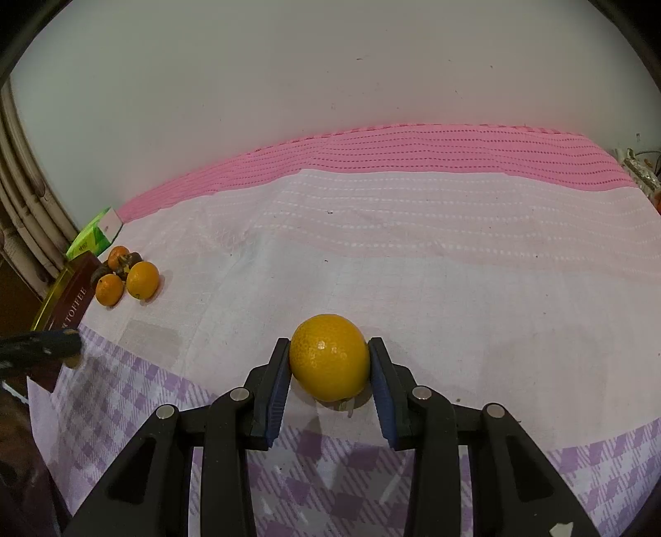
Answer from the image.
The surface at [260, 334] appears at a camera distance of 15 centimetres.
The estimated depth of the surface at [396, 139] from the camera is 29 centimetres.
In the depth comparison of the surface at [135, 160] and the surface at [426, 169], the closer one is the surface at [426, 169].
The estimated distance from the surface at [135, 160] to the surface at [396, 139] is 64 centimetres.
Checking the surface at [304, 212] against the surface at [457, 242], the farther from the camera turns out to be the surface at [304, 212].
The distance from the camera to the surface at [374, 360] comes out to 10 centimetres.
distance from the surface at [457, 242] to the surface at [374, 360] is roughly 11 centimetres
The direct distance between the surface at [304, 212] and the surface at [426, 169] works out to 13 centimetres.
